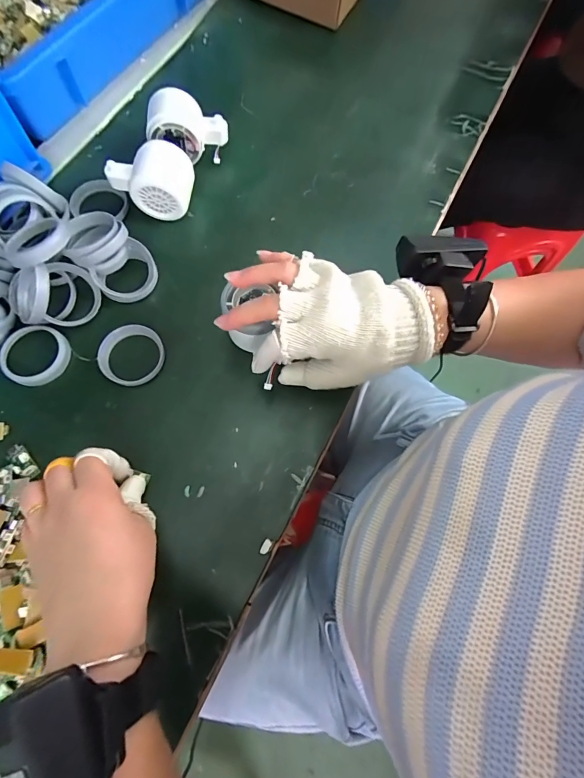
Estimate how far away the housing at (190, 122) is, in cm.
41.2
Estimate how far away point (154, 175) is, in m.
0.366
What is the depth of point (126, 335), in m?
0.352
